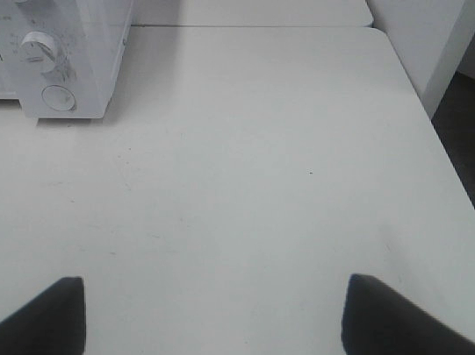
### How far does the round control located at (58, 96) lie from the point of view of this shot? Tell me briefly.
In camera coordinates, the round control located at (58, 96) has a depth of 49.6 centimeters.

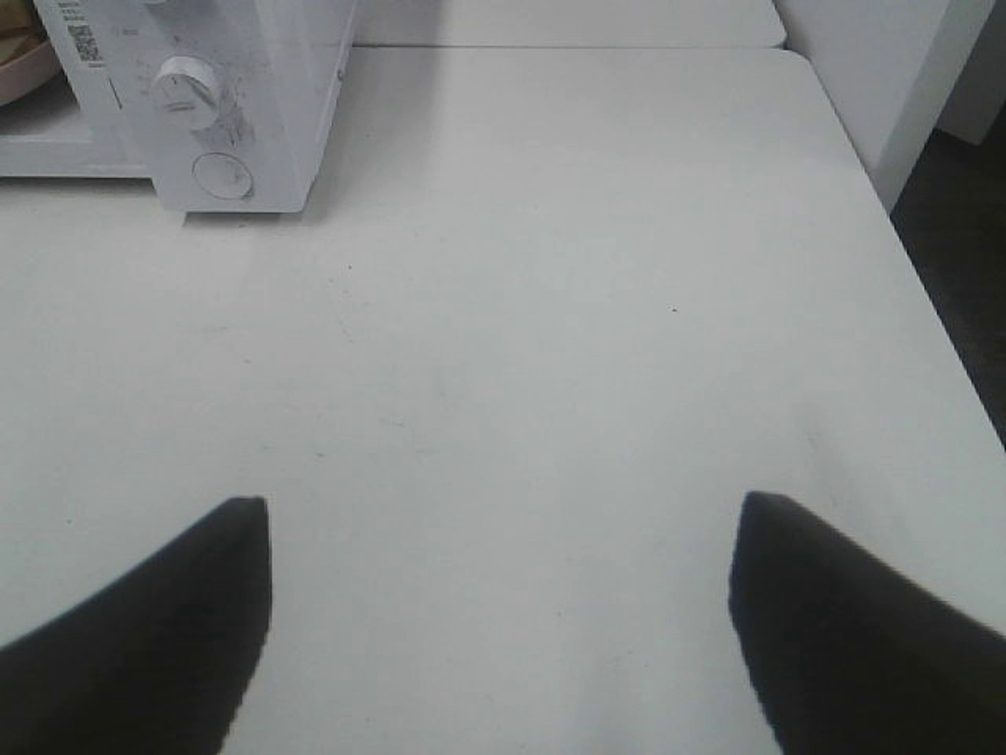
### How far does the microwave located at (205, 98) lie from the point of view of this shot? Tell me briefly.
In camera coordinates, the microwave located at (205, 98) has a depth of 43.7 centimeters.

